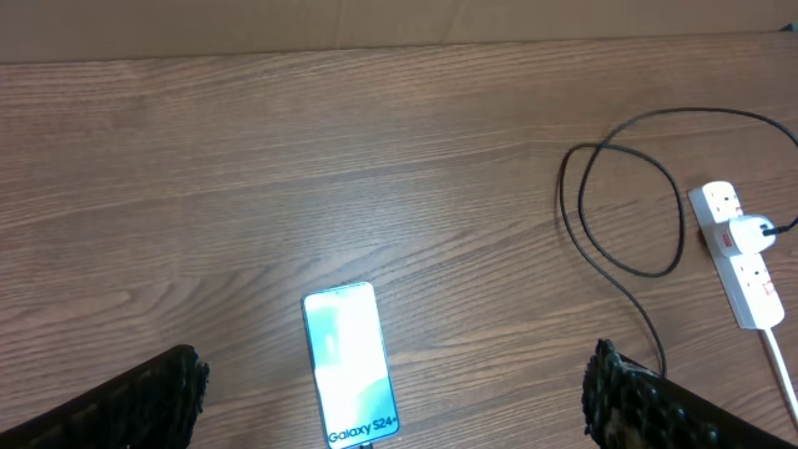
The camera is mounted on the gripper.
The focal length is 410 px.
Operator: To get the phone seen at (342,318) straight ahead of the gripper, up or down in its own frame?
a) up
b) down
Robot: b
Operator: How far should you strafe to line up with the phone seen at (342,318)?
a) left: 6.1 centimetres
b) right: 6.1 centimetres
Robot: a
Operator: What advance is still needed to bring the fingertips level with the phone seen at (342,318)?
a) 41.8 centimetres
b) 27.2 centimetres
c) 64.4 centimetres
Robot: b
